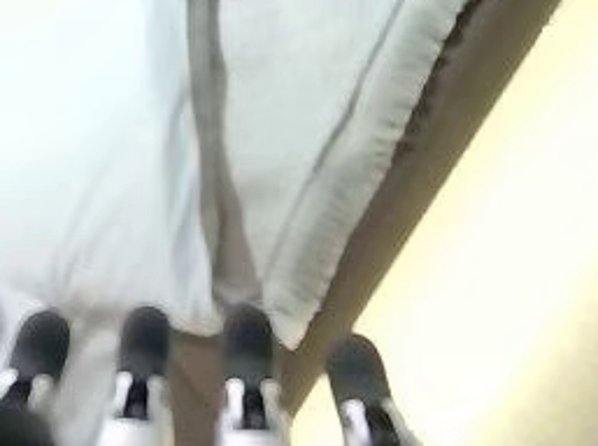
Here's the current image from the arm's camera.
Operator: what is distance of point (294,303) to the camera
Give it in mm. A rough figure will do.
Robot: 684
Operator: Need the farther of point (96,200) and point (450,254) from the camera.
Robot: point (450,254)
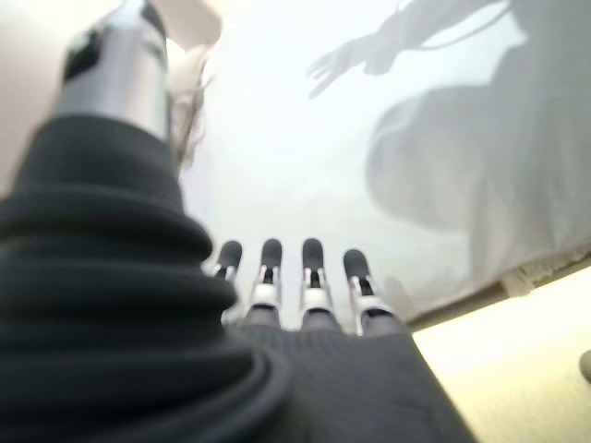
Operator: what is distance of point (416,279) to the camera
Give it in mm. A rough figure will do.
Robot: 359
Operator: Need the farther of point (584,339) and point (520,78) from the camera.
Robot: point (584,339)
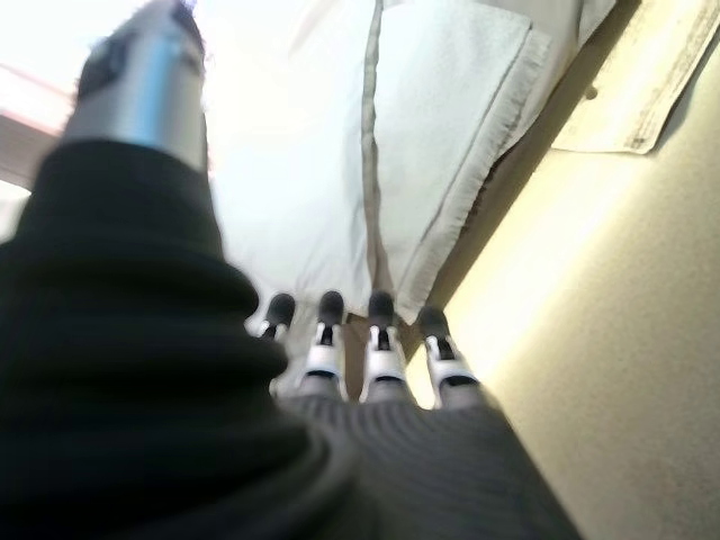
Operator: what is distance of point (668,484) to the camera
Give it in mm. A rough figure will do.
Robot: 479
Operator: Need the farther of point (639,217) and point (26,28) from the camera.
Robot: point (26,28)
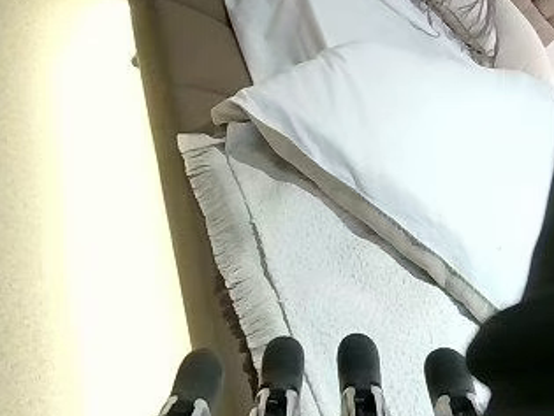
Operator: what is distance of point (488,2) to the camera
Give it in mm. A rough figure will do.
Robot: 1569
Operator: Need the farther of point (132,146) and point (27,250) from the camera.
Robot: point (132,146)
